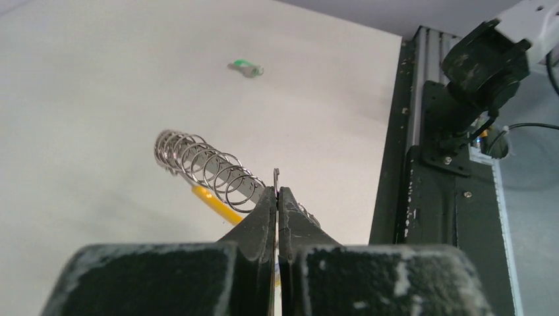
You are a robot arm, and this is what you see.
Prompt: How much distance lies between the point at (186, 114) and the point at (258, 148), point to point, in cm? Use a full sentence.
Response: Measured point to point, the point at (186, 114) and the point at (258, 148) are 12.1 cm apart.

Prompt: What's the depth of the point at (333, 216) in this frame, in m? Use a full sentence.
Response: From where the picture was taken, the point at (333, 216) is about 0.342 m away.

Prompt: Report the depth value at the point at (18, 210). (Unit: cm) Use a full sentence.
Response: The camera sees the point at (18, 210) at a depth of 30.4 cm.

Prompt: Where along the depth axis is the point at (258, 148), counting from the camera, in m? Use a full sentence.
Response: The point at (258, 148) is at a depth of 0.390 m.

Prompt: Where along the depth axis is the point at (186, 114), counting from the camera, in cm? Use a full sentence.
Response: Measured from the camera, the point at (186, 114) is 41.2 cm away.

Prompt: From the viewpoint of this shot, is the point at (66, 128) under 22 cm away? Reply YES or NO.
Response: NO

